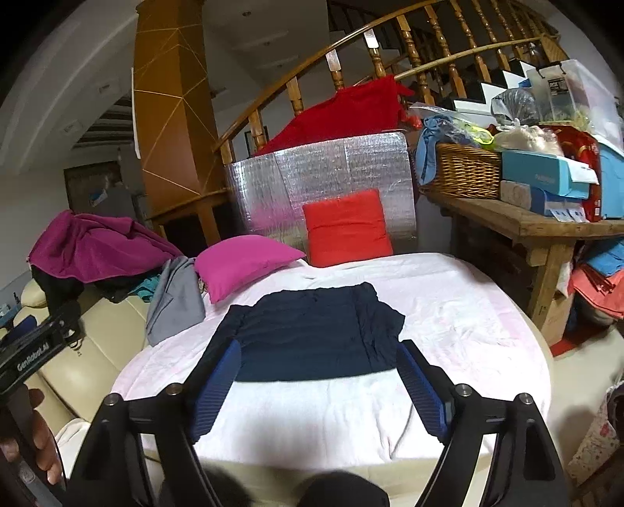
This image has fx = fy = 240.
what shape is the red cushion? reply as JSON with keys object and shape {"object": "red cushion", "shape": "roughly square"}
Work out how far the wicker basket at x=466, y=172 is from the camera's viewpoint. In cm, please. 71.5 cm
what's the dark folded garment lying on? It's lying on a white sheet spread over a bed-like surface.
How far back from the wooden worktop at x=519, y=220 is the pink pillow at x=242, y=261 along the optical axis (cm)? 42.0 cm
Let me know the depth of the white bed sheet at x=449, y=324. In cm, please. 54.7 cm
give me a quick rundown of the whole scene A cluttered indoor room with a dark garment laid out on a white-covered bed-like surface, and cushions and a silver panel behind it. A wooden table piled with boxes and bags is on the right, clothes are heaped on a cream seat on the left, and a staircase with a wooden railing curves up at the back. Black gripper jaws with blue pads reach in from the bottom.
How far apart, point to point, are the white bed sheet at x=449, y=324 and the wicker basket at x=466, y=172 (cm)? 58.4 cm
